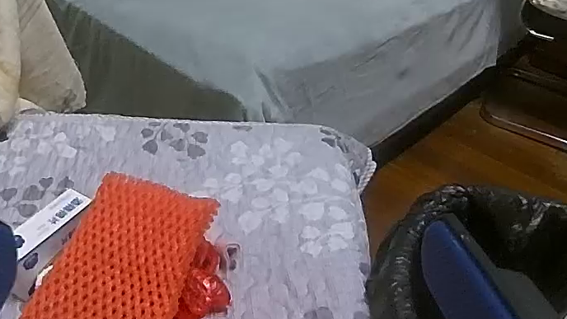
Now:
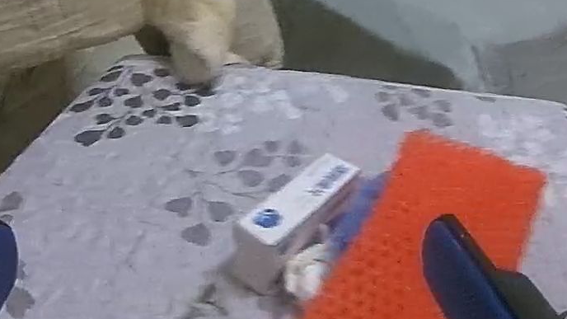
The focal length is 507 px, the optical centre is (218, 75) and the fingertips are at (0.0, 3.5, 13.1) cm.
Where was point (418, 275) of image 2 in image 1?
[101, 283]
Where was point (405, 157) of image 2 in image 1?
[100, 194]
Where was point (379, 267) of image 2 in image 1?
[72, 278]
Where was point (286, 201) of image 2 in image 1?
[31, 229]
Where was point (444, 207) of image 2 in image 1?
[124, 232]
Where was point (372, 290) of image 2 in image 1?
[66, 295]
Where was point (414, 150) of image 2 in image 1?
[107, 188]
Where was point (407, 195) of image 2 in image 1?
[97, 224]
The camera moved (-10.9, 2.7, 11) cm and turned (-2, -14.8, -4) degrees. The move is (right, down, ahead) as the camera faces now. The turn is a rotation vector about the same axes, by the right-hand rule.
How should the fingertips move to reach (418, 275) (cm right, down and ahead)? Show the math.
Match in image 1: (101, 283)
Lens distortion: too large to triangulate
Depth: about 23.3 cm
Right of the camera: about 10.4 cm
Down from the camera: about 10.4 cm
From the fingertips = (right, down, depth) - fingertips = (10.4, 10.4, 23.3) - (0.0, 3.5, 13.1) = (10.4, 6.9, 10.2) cm
If I closed now, would that point be between the fingertips? no
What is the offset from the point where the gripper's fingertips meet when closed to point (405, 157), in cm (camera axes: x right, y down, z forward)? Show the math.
Match in image 1: (100, 194)
Lens distortion: too large to triangulate
Depth: about 28.5 cm
Right of the camera: about 11.2 cm
Down from the camera: about 4.9 cm
From the fingertips = (right, down, depth) - fingertips = (11.2, 4.9, 28.5) - (0.0, 3.5, 13.1) = (11.2, 1.4, 15.4) cm
If I closed now, would that point be between the fingertips? no
